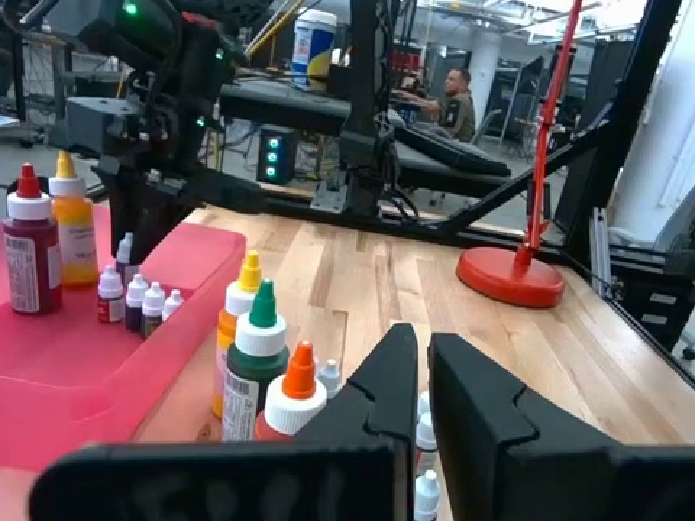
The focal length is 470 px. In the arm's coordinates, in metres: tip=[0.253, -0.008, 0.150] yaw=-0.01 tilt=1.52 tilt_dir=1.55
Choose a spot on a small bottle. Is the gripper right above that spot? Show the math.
Small bottle: pixel (31, 230)
Where the gripper would land: below the picture
Error right in the picture: about -0.274 m
Error up in the picture: about 0.253 m
Picture right, in the arm's axes = (cos(yaw), sin(yaw)) = (cos(-0.01), sin(-0.01)) = (1.000, -0.010)
Picture up, in the arm's axes = (-sin(yaw), cos(yaw)) = (0.010, 1.000)
Move = error right * picture right + error up * picture up = -0.274 * (1.000, -0.010) + 0.253 * (0.010, 1.000) = (-0.271, 0.256) m
New position = tip + move = (0.253, -0.008) + (-0.271, 0.256) = (-0.018, 0.248) m
Length of the move = sqrt((-0.271)^2 + 0.256^2) = 0.373 m
Lined up (within 0.02 m)? 0.373 >= 0.02, so no
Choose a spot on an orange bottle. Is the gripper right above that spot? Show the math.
Orange bottle: pixel (296, 398)
Where the gripper would land: below the picture
Error right in the picture: about -0.034 m
Error up in the picture: about 0.079 m
Picture right, in the arm's axes = (cos(yaw), sin(yaw)) = (cos(-0.01), sin(-0.01)) = (1.000, -0.010)
Picture up, in the arm's axes = (-sin(yaw), cos(yaw)) = (0.010, 1.000)
Move = error right * picture right + error up * picture up = -0.034 * (1.000, -0.010) + 0.079 * (0.010, 1.000) = (-0.033, 0.079) m
New position = tip + move = (0.253, -0.008) + (-0.033, 0.079) = (0.220, 0.071) m
Length of the move = sqrt((-0.033)^2 + 0.079^2) = 0.086 m
Lined up (within 0.02 m)? 0.086 >= 0.02, so no
